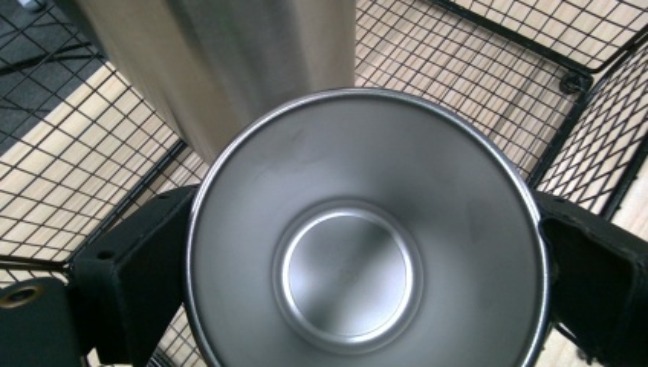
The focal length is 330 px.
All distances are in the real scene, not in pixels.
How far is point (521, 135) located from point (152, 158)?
254 mm

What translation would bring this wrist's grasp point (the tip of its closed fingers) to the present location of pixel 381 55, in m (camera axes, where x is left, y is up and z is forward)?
(-0.034, 0.104, 0.137)

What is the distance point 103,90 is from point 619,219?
0.37m

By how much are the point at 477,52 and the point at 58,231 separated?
12.08 inches

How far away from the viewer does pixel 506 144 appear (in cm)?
21.9

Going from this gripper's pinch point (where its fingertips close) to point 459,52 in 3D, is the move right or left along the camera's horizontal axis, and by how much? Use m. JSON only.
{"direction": "right", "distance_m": 0.091}

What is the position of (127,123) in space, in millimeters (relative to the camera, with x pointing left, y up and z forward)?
(146, 45, 245)

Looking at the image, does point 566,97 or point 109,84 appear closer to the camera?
point 566,97

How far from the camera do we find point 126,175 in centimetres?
22.9

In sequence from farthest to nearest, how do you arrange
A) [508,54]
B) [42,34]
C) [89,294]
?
[42,34] → [508,54] → [89,294]

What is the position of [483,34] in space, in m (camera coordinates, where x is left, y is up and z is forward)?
(-0.121, 0.113, 0.249)

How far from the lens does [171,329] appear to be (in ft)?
0.65

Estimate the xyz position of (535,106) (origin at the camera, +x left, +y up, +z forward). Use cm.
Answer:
(-14.6, 5.3, 22.7)

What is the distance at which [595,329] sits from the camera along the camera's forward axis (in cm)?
6.6

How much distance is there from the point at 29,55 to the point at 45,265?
131.5 cm

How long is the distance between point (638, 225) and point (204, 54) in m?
0.26

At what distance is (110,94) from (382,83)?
8.22 inches

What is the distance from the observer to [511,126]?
224 millimetres

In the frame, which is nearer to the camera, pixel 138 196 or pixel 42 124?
pixel 138 196

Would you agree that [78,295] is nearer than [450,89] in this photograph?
Yes

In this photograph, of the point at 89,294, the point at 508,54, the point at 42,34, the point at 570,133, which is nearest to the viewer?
the point at 89,294

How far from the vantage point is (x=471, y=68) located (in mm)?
240

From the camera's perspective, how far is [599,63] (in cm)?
23.2

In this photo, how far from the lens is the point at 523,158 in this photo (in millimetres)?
215

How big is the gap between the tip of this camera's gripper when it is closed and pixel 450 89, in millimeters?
165

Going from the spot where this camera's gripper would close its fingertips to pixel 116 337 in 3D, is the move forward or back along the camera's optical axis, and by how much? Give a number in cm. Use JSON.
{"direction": "back", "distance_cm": 5.3}

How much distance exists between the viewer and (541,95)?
229mm
